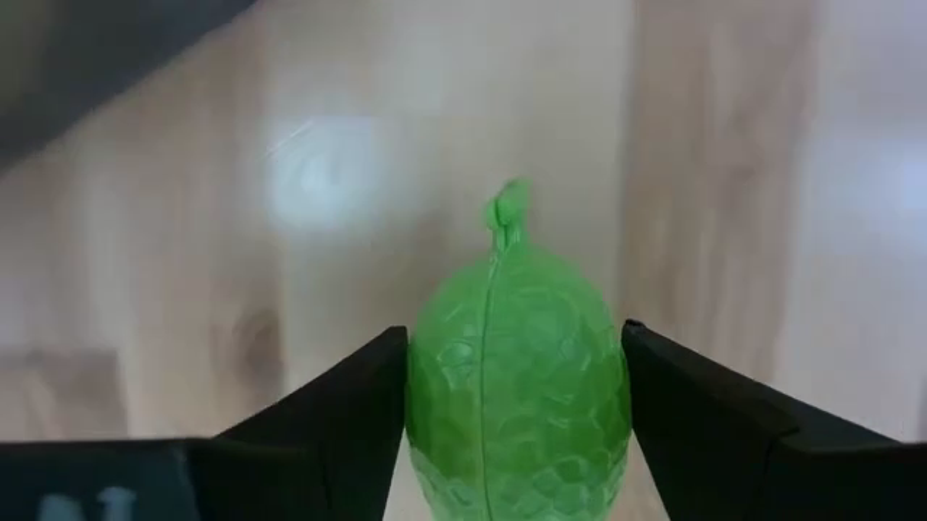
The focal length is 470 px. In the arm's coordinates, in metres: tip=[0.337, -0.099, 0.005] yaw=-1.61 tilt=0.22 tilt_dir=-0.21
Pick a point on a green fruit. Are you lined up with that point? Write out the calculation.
Green fruit: at (517, 379)
Where the gripper would land: (511, 347)
Gap right in the picture ≈ -0.003 m
Gap up in the picture ≈ 0.005 m, ignoring height (the point only appears below the landing spot because of the viewpoint)
Picture right, in the arm's axes = (cos(yaw), sin(yaw)) = (cos(-1.61), sin(-1.61)) = (-0.039, -0.999)
Picture up, in the arm's axes = (-sin(yaw), cos(yaw)) = (0.999, -0.039)
Move = gap right × picture right + gap up × picture up = -0.003 × (-0.039, -0.999) + 0.005 × (0.999, -0.039) = (0.005, 0.003) m
Target = tip + move = (0.337, -0.099) + (0.005, 0.003) = (0.342, -0.096) m
Length of the move = √(0.005² + 0.003²) = 0.006 m
Lined up (within 0.02 m)? 0.006 < 0.02, so yes
